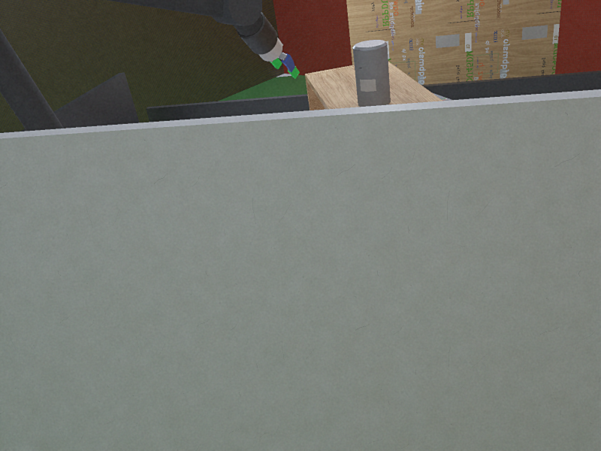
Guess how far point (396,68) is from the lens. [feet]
The depth is 4.3 ft.
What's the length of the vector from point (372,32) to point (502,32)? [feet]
Close to 1.6 ft.
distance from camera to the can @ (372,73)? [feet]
The can @ (372,73) sits about 3.4 ft away.
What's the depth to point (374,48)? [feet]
The depth is 3.4 ft.
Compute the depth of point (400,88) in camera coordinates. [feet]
Maybe 3.9 ft.
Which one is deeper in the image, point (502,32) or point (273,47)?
Looks like point (502,32).
